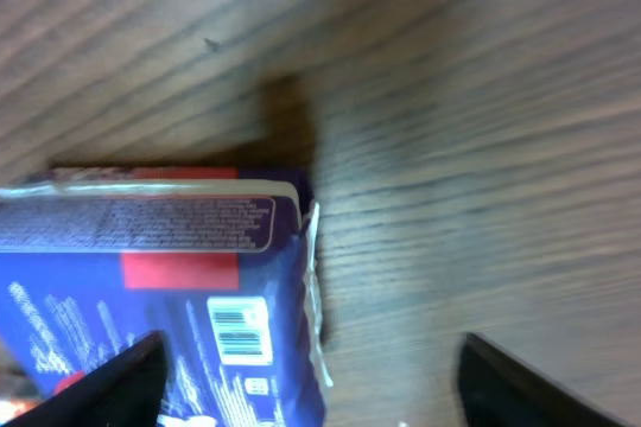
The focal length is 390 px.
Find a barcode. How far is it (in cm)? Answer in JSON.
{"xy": [236, 313], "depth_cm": 11.9}
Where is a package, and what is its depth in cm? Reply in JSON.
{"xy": [105, 254], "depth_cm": 11.6}
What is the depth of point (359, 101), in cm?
13.9
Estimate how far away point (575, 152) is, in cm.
14.3
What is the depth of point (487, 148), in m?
0.14
